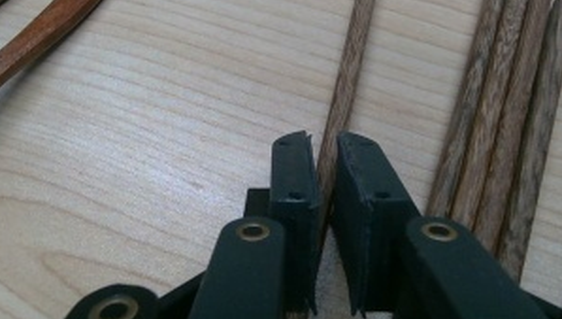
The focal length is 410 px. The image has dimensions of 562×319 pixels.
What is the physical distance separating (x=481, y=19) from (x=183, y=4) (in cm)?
10.5

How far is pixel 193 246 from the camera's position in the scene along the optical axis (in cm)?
11.2

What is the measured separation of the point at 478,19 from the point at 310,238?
11.1 centimetres

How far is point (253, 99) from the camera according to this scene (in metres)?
0.131

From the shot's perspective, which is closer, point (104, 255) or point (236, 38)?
point (104, 255)

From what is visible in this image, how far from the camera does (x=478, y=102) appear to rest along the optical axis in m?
0.121

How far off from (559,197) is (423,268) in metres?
0.077

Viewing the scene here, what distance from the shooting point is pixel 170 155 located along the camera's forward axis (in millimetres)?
123

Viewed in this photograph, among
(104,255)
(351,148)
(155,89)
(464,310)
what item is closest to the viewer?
(464,310)

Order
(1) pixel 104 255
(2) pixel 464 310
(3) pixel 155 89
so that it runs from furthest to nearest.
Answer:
(3) pixel 155 89 → (1) pixel 104 255 → (2) pixel 464 310

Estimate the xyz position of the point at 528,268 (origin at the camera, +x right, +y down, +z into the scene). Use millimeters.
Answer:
(64, 28, 106)

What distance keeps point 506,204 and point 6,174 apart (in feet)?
0.468

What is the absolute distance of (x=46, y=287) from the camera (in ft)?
0.357

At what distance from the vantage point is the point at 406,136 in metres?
0.123

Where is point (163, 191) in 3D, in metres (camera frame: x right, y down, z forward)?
(-0.034, 0.009, 0.119)

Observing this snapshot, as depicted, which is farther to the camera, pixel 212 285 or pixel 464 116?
pixel 464 116

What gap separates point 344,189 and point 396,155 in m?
0.041

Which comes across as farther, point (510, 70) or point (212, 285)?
point (510, 70)

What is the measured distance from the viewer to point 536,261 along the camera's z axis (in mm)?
107

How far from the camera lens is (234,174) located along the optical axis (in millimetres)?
120

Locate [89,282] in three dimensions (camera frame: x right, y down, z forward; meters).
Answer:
(-0.050, 0.032, 0.109)

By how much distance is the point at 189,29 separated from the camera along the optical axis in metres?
0.144

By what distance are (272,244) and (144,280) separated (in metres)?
0.057
